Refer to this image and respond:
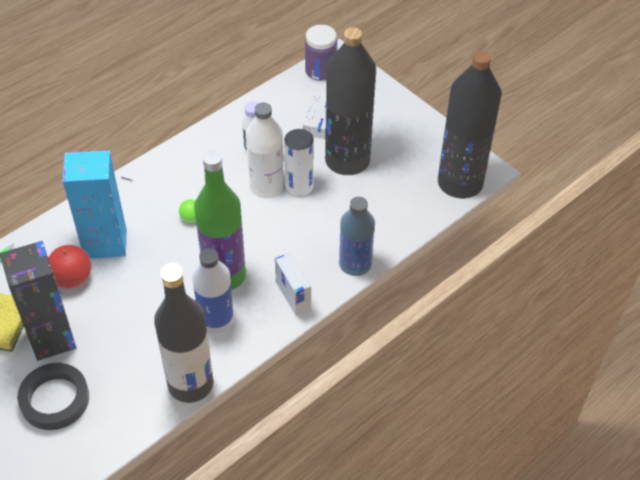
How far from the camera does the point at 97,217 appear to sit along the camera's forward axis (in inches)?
69.33

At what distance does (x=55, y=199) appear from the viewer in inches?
108.10

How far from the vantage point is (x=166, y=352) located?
1.56 m

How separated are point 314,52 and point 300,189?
32.0 cm

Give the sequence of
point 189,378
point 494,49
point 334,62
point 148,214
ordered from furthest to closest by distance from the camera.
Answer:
point 494,49
point 148,214
point 334,62
point 189,378

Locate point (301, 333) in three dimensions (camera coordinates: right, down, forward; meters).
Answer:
(-0.031, 0.158, 1.754)

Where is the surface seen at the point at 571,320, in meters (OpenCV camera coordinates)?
(0.427, 0.137, 1.766)

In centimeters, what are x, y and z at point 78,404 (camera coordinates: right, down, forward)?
(-38.0, 25.9, 163.9)

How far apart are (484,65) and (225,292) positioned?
1.860ft

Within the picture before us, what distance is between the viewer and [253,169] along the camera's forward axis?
6.193 ft

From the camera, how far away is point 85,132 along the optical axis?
2.90 meters

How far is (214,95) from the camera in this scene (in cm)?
299.5

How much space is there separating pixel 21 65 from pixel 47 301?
1642 millimetres

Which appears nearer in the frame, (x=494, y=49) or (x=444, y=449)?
(x=444, y=449)

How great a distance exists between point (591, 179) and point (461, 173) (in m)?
0.49

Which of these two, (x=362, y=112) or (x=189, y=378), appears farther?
(x=362, y=112)

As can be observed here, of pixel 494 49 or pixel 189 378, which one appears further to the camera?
pixel 494 49

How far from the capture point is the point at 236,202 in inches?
65.80

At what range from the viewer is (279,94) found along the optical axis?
211.1 cm

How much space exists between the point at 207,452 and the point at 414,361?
106.1 centimetres

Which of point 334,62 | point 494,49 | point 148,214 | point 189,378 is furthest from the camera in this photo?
point 494,49

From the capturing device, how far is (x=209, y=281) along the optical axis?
1651mm

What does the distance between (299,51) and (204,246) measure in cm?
151.3
